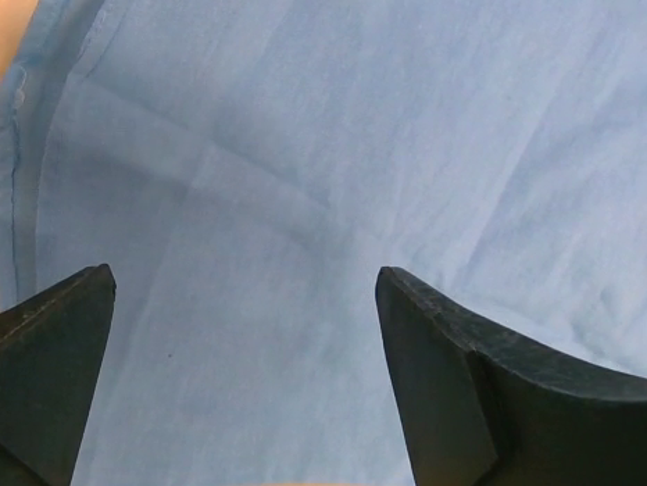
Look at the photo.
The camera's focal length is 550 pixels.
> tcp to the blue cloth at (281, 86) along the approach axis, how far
6.9 cm
